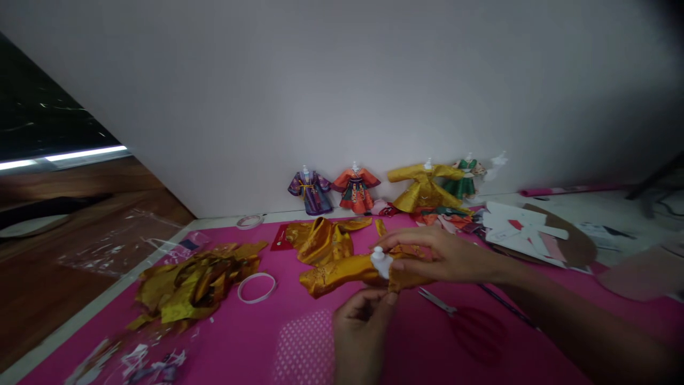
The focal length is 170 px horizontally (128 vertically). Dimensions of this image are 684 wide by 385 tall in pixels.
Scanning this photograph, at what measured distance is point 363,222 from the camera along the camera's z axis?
22.98 inches

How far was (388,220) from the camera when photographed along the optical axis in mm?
594

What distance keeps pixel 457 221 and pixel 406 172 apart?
0.868 ft

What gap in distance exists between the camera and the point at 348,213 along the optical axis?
687 mm

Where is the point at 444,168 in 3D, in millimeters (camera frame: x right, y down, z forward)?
(319, -115, 553)

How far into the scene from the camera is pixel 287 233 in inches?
22.64

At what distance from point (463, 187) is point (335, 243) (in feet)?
1.751

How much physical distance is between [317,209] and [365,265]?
46.4cm

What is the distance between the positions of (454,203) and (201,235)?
858 mm

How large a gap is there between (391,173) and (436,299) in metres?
0.455

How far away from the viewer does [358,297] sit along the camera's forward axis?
0.658 ft

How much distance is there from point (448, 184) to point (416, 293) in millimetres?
511

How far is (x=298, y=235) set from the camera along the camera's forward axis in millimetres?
560

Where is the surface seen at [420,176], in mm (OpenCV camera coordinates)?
(240, -81, 555)

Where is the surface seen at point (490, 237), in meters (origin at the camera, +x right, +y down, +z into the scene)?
(0.398, 0.158, 0.465)

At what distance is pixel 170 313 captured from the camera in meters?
0.328

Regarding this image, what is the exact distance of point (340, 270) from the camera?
214 millimetres

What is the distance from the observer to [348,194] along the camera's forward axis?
63.4 cm
